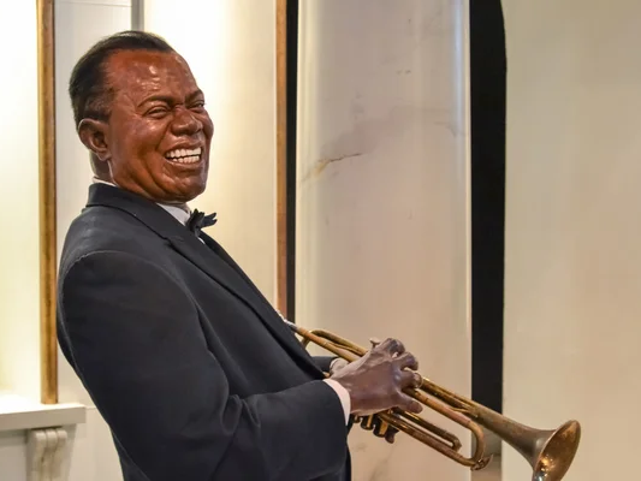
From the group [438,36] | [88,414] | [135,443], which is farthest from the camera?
[88,414]

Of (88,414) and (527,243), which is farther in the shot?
(527,243)

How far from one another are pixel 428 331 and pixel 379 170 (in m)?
0.39

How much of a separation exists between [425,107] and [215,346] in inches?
41.4

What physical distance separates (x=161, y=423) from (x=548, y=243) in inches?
97.7

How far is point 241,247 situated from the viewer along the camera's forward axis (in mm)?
3148

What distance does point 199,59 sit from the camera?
3.18 meters

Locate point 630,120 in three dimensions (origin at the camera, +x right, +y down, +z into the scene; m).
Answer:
(1.04, -0.40, 3.11)

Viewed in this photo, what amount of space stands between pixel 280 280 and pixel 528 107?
1.16 m

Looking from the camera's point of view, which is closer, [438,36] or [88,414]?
[438,36]

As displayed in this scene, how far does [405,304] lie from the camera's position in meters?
2.12

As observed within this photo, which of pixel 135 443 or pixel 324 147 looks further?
pixel 324 147

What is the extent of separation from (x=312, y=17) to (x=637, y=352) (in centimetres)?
167

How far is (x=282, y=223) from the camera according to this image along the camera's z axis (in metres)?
3.09

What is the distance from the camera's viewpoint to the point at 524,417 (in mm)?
3474

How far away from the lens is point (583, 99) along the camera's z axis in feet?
10.7

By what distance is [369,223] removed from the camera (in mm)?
2133

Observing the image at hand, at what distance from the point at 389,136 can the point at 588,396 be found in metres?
1.57

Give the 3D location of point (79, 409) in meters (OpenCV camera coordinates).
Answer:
(-0.75, 0.53, 2.86)

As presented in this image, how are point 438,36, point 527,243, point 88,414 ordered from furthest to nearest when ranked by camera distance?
point 527,243
point 88,414
point 438,36

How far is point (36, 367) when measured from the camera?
2.93 metres

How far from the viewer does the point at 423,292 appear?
2121 mm

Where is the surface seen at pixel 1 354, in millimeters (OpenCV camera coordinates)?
(-1101, 393, 3170)
